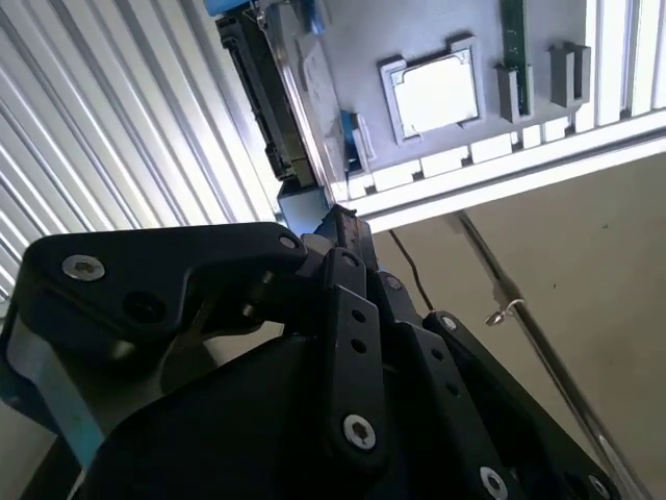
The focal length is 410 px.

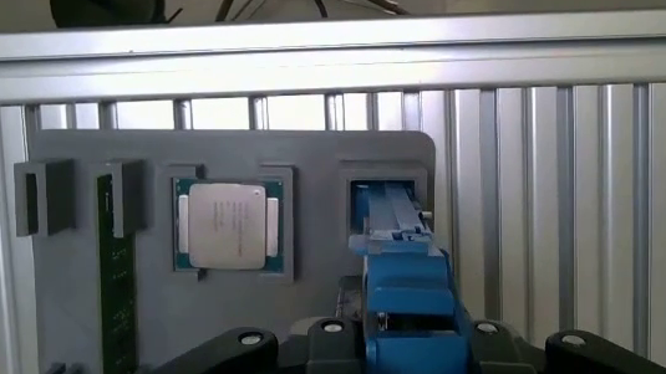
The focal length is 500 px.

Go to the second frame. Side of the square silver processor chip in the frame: left.
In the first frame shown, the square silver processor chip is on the right.
